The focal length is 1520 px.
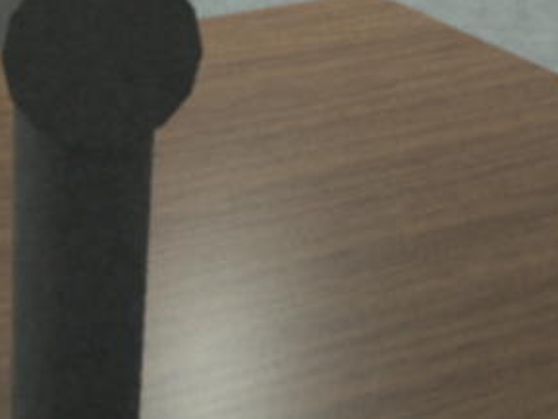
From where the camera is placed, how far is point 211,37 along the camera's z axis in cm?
102.5

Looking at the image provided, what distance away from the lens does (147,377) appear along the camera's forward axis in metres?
0.636

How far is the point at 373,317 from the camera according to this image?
699 millimetres

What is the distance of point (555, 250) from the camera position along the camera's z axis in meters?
0.777

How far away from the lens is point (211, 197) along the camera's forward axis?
2.619 ft

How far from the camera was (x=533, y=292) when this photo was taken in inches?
28.91

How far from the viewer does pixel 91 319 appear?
455 mm

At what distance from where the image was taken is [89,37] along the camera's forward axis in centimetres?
40.6
